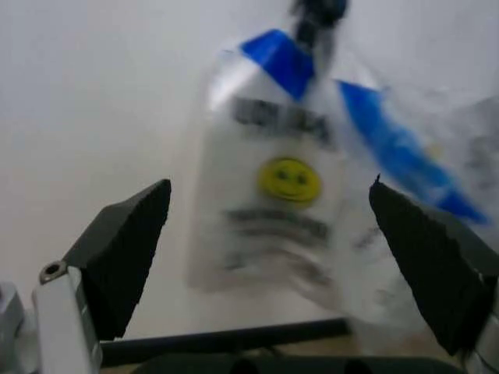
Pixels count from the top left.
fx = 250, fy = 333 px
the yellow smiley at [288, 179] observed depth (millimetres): 462
